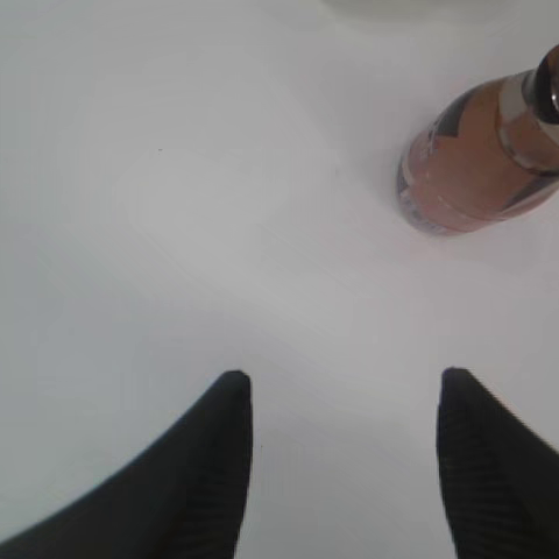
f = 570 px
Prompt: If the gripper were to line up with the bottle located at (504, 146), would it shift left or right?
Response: right

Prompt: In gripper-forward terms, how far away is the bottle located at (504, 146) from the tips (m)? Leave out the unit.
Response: 0.101

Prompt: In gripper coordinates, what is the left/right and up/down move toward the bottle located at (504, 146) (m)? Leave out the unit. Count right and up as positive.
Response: 0.056, 0.038

